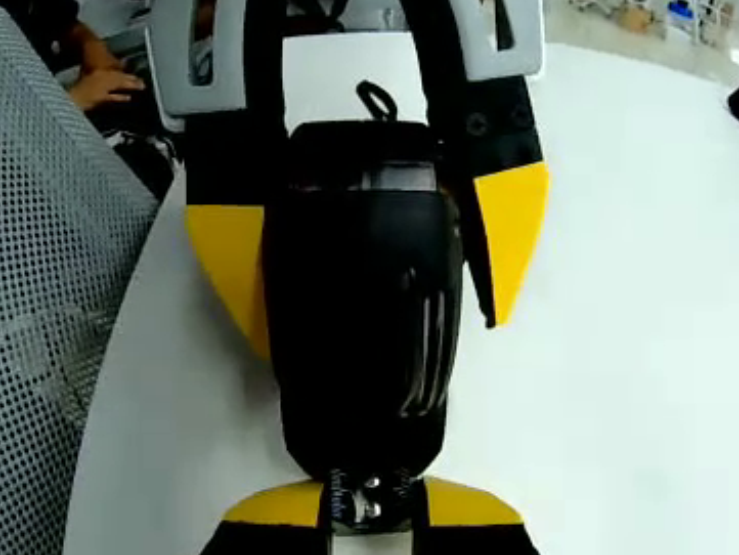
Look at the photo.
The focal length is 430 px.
<question>Which has the larger distance to the camera, the spot at pixel [561, 502] or the spot at pixel [731, 332]?</question>
<answer>spot at pixel [731, 332]</answer>
<question>distance the spot at pixel [437, 412] and the spot at pixel [561, 502]
I need it in inches. Number only.</question>
<answer>2.4</answer>
<question>How much farther from the viewer is the spot at pixel [623, 99] than the spot at pixel [588, 467]? I need it in inches. Number only.</question>
<answer>7.6</answer>
<question>Does the spot at pixel [437, 412] fall at a range of less than 7 inches from the camera?</question>
<answer>yes</answer>
<question>Depth of the spot at pixel [87, 486] from the viewer? I need it in inches. Number only.</question>
<answer>4.5</answer>
<question>Estimate depth: the spot at pixel [645, 531]. I need it in inches. Number only.</question>
<answer>4.2</answer>
<question>Distance, the spot at pixel [645, 531] to the spot at pixel [623, 99]? I need it in inches. Number only.</question>
<answer>13.8</answer>
<question>For the log: distance between the spot at pixel [87, 486] and the spot at pixel [731, 332]? I need it in inches. Number only.</question>
<answer>11.1</answer>
